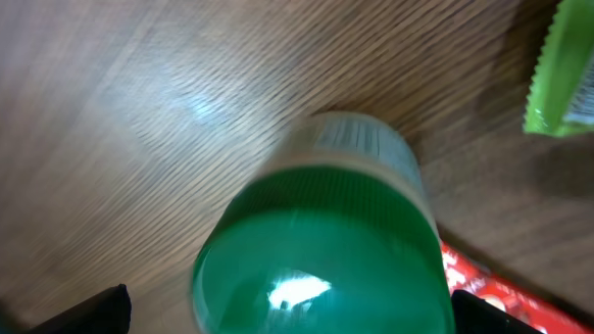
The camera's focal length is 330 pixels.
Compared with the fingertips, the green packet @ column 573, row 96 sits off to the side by 3.6 inches to the right.
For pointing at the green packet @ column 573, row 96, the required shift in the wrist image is up.
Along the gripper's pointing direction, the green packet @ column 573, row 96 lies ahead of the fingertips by 1.4 inches.
